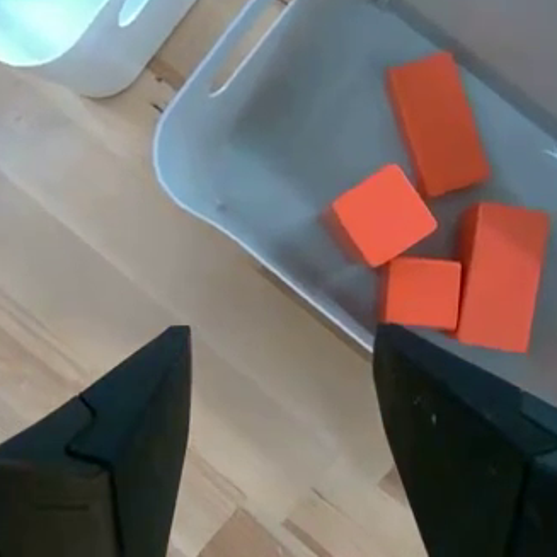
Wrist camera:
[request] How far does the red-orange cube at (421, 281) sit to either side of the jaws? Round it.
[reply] Right: 3in
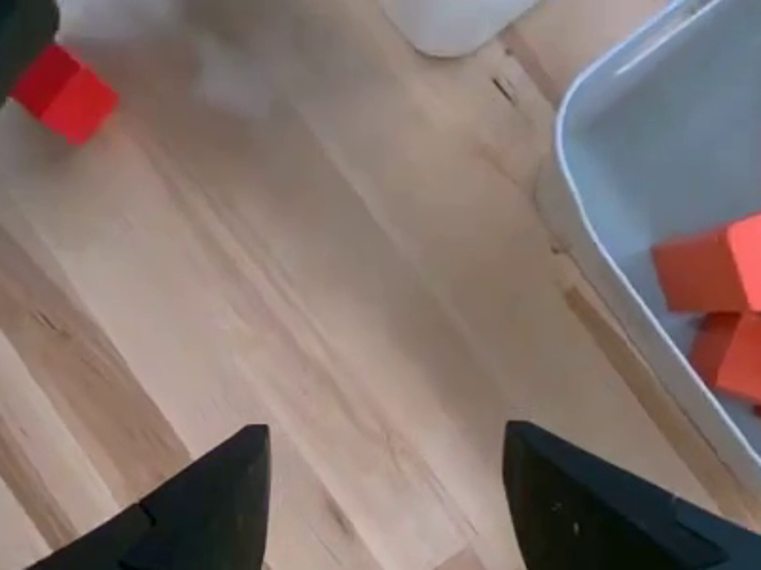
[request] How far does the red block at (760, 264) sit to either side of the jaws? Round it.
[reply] Right: 5in
